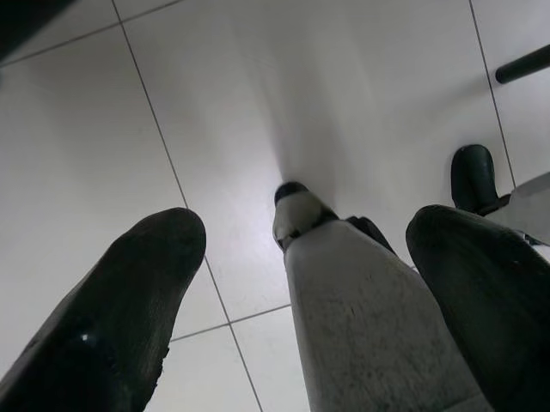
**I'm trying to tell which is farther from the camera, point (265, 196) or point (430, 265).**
point (265, 196)

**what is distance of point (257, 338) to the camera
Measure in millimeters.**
648

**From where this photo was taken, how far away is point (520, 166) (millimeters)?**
601

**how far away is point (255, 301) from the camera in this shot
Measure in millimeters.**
634

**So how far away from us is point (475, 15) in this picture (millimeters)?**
579

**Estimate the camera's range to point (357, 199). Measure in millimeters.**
606

